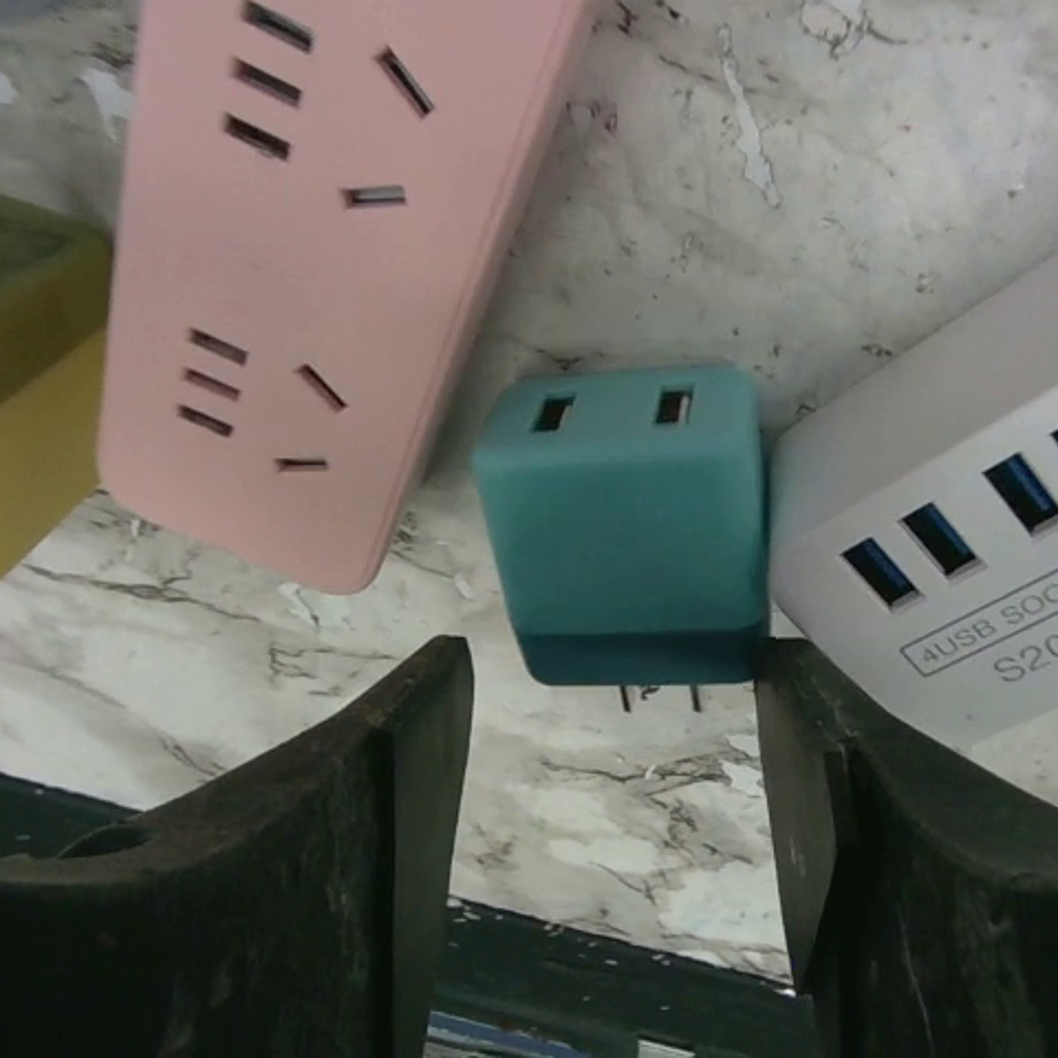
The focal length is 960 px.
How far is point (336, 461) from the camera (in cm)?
13.2
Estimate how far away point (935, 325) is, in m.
0.142
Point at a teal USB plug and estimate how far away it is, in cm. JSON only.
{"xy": [618, 463], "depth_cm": 12.8}
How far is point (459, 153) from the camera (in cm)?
10.6
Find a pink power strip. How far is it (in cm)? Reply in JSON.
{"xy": [340, 131], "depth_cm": 10.6}
